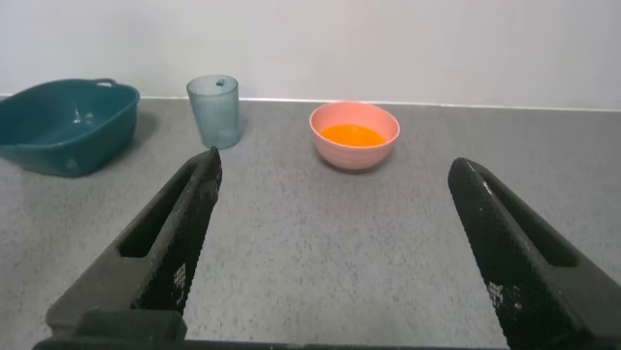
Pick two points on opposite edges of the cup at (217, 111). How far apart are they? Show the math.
True size: about 7.3 cm
Edge pixels: (194, 114), (239, 110)
Size in the image = sqrt((239 - 194)^2 + (114 - 110)^2) = 45 px
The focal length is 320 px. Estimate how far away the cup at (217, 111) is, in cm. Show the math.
Distance from the camera = focal length * true size / size in the image = 320 * 7.3 / 45 = 51.9 cm
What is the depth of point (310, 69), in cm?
68.1
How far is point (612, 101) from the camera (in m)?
0.72
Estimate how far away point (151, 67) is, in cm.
67.7
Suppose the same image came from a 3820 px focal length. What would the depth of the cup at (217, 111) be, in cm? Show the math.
Distance from the camera = focal length * true size / size in the image = 3820 * 7.3 / 45 = 619.7 cm
